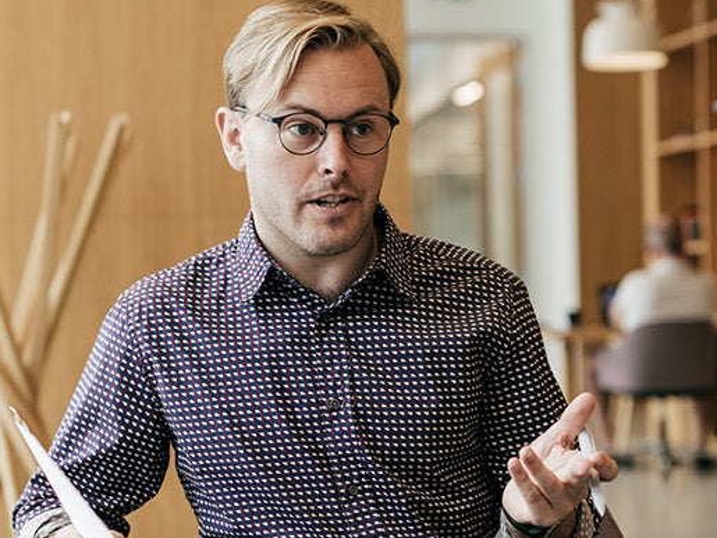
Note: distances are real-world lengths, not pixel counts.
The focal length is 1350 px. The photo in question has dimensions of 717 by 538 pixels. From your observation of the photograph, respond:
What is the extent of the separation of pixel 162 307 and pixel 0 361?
1.05 m

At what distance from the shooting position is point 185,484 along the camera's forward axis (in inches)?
73.1

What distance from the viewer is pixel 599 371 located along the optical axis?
23.0ft

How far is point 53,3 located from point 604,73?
20.0 feet

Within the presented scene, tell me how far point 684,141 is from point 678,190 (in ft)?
1.52

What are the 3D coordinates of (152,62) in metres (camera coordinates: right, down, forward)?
(-0.46, -0.46, 3.01)

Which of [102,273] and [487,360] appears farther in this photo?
[102,273]

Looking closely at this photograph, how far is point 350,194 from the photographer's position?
1698 millimetres

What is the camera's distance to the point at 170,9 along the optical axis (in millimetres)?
3003

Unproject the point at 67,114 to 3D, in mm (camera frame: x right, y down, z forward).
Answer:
(-583, -309, 2724)

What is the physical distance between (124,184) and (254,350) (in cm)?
132

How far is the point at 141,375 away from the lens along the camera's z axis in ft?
5.98

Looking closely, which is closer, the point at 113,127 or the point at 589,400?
the point at 589,400

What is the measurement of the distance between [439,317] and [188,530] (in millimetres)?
1467

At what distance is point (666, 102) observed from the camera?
25.4 ft

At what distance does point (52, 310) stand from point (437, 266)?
120 cm

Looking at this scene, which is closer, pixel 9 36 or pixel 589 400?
pixel 589 400

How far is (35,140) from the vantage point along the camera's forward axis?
3.01 m

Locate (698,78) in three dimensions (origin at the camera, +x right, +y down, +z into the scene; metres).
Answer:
(1.93, -1.08, 7.59)

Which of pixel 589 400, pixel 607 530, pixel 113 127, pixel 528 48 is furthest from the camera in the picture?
pixel 528 48

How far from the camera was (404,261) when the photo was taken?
1.86 meters

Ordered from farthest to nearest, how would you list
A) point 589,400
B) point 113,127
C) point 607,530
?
1. point 113,127
2. point 607,530
3. point 589,400

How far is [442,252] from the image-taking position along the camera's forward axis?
1.91 metres
